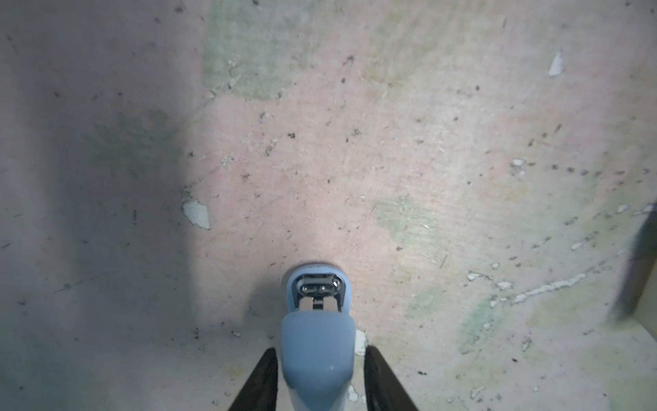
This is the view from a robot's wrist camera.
is the camera less than 6 centimeters away from pixel (549,197)
(Y/N) Answer: N.
Estimate the distance that separates pixel (485,61) and the blue stapler at pixel (318,356). A rough figure will do. Answer: 11 centimeters.
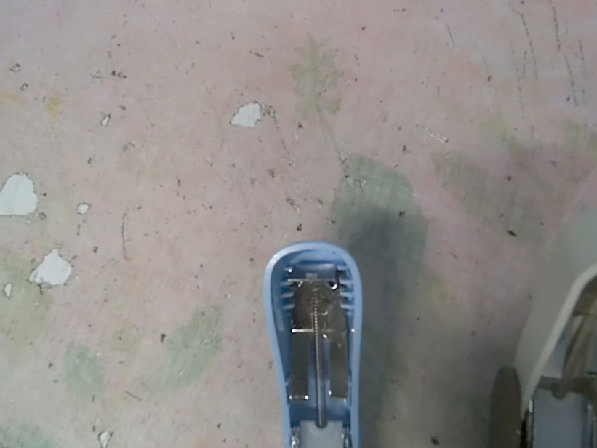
is the camera less than 30 centimeters away from the blue stapler at pixel (318,353)
(Y/N) Answer: Y.
Estimate the distance that separates pixel (309,217) and the blue stapler at pixel (318,353). A rough figure will do. Answer: 5 centimeters.
